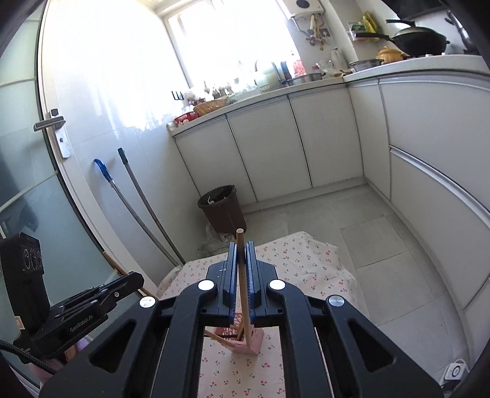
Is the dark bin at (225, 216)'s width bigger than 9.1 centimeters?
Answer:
Yep
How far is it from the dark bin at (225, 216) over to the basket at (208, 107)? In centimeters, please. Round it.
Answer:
Close to 77 centimeters.
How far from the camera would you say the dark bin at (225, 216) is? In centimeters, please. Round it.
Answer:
Roughly 114 centimeters.
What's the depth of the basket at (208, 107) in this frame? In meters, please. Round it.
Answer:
Around 1.19 meters.
